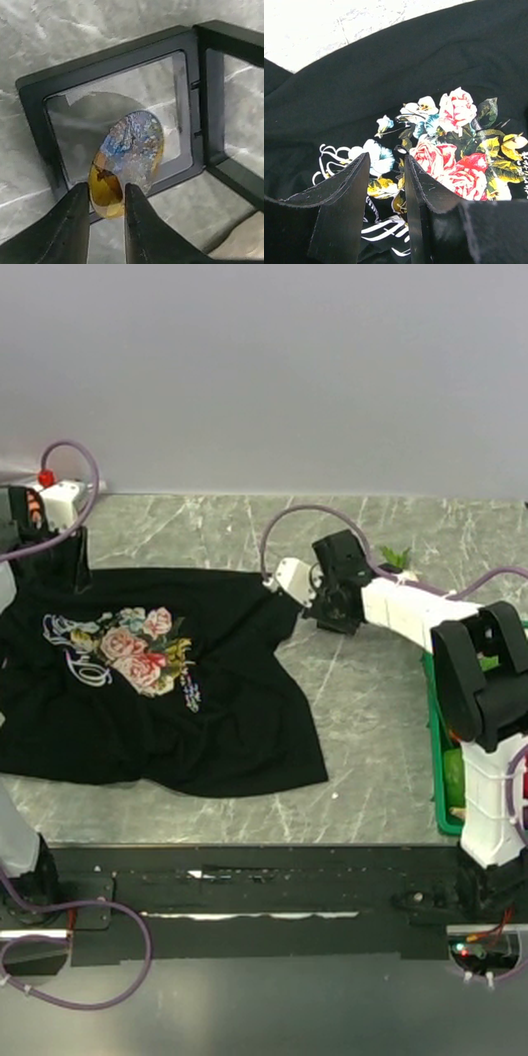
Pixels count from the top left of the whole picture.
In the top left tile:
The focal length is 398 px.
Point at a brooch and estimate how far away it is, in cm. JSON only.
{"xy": [127, 159], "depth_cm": 15.5}
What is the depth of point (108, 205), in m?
0.15
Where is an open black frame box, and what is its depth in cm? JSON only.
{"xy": [34, 115], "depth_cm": 13.8}
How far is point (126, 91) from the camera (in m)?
0.15
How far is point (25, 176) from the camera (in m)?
0.15
